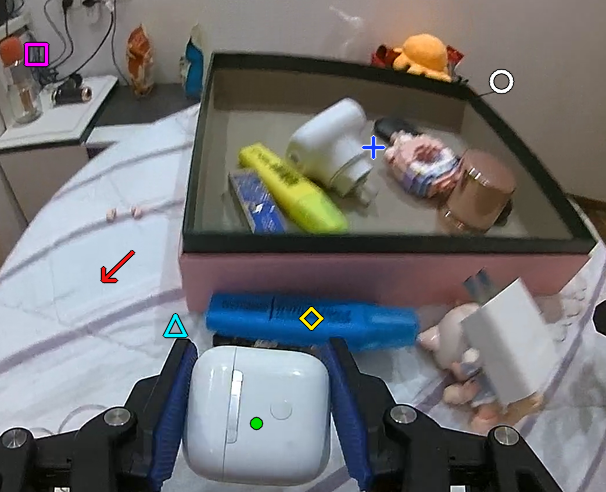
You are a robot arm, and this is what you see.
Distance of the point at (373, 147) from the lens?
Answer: 31.4 centimeters
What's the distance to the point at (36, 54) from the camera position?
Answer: 80.9 centimeters
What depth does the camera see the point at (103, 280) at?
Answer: 18.2 centimeters
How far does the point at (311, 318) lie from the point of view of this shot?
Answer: 16.4 centimeters
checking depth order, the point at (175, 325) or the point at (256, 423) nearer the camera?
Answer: the point at (256, 423)
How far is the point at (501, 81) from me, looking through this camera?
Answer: 116.8 centimeters
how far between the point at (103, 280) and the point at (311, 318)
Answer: 12.0 centimeters
